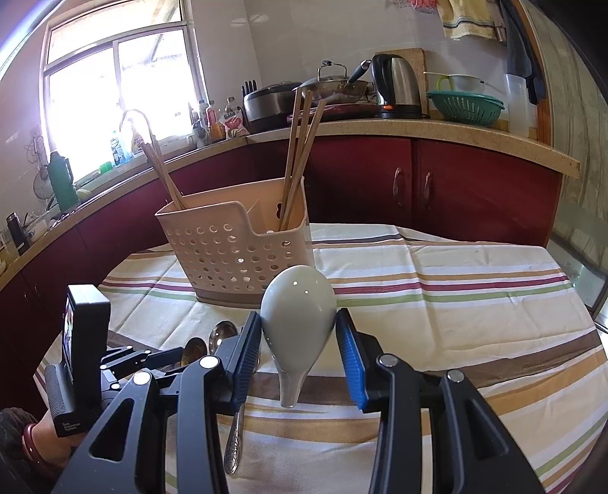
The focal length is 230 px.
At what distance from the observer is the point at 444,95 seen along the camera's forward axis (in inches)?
19.58

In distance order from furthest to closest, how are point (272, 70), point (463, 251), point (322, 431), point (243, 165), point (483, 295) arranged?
point (272, 70) > point (243, 165) > point (463, 251) > point (483, 295) > point (322, 431)

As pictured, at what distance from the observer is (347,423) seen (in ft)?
0.53

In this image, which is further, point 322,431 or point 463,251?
point 463,251

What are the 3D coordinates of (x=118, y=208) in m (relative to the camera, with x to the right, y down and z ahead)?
(-0.639, -0.188, 0.640)

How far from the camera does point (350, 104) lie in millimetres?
725

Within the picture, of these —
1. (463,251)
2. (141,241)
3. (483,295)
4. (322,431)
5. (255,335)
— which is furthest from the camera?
(141,241)

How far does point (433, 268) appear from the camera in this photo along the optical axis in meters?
0.30

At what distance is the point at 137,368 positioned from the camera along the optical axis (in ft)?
0.63

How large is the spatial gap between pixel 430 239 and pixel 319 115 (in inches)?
12.84

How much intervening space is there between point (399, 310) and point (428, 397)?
207mm

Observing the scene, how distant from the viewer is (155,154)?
262mm

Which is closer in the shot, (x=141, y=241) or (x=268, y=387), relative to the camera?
(x=268, y=387)

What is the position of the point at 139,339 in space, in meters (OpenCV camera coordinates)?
(-0.238, 0.120, 0.278)

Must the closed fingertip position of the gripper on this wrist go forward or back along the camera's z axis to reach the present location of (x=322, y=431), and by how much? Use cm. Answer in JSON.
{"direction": "forward", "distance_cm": 3.1}

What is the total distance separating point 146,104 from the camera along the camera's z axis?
1004 millimetres

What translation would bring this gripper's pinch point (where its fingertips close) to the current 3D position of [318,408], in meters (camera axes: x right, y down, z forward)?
(0.018, 0.097, 0.051)

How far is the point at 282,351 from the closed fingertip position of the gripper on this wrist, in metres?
0.02

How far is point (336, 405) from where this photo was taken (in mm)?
179

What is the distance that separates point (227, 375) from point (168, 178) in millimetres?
298

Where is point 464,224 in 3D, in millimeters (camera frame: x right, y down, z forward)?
(416, -90, 462)

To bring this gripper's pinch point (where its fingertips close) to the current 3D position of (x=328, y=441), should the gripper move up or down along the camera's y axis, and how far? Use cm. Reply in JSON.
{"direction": "down", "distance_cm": 11.6}

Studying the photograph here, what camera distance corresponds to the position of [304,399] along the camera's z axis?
190 millimetres

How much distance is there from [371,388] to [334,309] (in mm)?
56

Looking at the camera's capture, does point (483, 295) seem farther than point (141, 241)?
No

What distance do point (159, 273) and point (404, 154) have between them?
62.0 cm

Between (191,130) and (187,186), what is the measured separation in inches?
27.66
